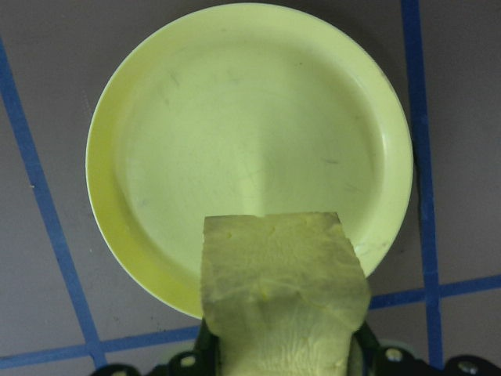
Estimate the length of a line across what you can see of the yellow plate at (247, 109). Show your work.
Physical span ≈ 18.2 cm
Edges: (88, 191), (402, 112)
Span in the image = √((402 − 88)² + (191 − 112)²) = 324 px
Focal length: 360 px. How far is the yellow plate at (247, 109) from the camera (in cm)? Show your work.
Distance = focal length × physical span / span in the image = 360 × 18.2 / 324 = 20.2 cm
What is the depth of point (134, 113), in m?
0.21
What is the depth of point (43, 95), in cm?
21.2
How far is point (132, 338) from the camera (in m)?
0.25
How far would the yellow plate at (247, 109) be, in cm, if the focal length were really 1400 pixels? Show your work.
Distance = focal length × physical span / span in the image = 1400 × 18.2 / 324 = 78.6 cm
